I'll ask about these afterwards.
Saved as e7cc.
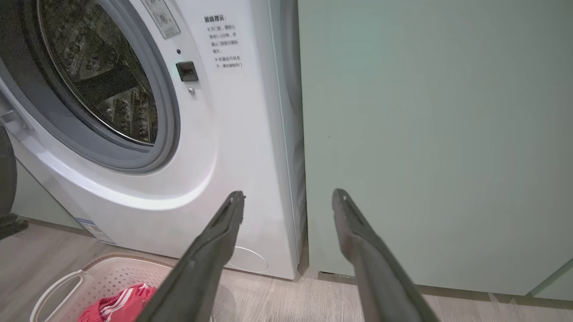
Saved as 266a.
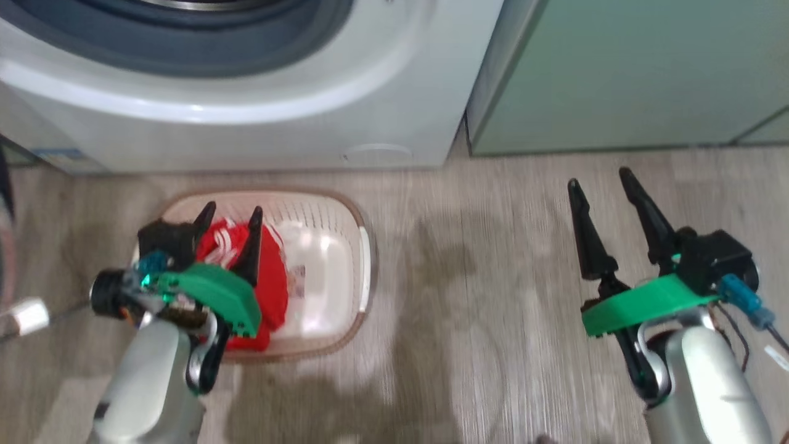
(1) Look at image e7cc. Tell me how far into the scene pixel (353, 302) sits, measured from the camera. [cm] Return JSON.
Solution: {"value_cm": 48.6}
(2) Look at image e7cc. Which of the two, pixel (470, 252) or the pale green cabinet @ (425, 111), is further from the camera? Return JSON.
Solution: {"value": "pixel (470, 252)"}
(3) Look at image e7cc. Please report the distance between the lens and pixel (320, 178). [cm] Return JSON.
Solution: {"value_cm": 30.3}
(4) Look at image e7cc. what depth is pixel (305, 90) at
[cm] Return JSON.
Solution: {"value_cm": 23.2}
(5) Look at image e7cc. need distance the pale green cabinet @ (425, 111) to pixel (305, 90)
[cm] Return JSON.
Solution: {"value_cm": 12.5}
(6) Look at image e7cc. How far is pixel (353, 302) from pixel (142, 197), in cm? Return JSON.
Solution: {"value_cm": 51.5}
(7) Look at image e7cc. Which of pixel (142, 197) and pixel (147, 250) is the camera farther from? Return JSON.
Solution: {"value": "pixel (147, 250)"}
